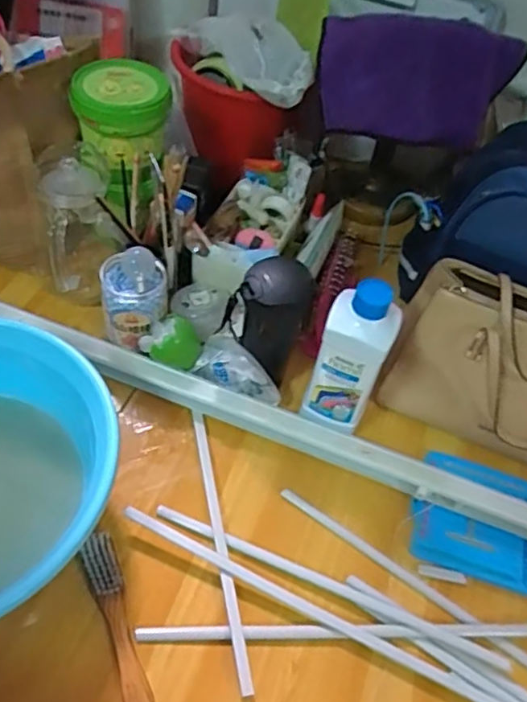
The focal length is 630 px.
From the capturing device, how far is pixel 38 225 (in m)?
0.902

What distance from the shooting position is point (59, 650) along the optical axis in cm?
64.2

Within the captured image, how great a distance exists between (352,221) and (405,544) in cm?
56.8

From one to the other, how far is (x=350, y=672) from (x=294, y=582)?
0.105 m

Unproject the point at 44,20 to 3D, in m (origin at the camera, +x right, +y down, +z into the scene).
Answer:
(-0.368, -0.557, 1.057)

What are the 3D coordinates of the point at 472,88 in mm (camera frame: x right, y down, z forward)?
(279, -350, 837)

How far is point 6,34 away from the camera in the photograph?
0.883 metres

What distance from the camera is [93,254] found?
37.37 inches

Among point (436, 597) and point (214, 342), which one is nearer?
point (436, 597)

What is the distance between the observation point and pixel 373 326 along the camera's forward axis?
70.2cm

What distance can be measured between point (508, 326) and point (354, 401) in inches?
7.80

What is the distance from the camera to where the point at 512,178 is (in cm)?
73.8

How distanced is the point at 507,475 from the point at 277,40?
71.5 cm

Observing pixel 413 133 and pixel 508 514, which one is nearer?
pixel 508 514

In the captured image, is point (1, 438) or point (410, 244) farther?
point (410, 244)

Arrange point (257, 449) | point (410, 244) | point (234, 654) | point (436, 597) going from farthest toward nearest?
point (410, 244) → point (257, 449) → point (436, 597) → point (234, 654)

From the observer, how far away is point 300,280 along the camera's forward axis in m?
0.732

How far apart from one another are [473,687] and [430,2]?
0.950 metres

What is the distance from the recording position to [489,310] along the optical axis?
0.734 meters

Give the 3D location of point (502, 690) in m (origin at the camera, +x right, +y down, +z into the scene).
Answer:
(0.245, 0.348, 0.656)

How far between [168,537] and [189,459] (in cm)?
10.3

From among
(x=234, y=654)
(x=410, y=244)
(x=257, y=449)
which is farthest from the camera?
(x=410, y=244)

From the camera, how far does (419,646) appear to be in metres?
0.678
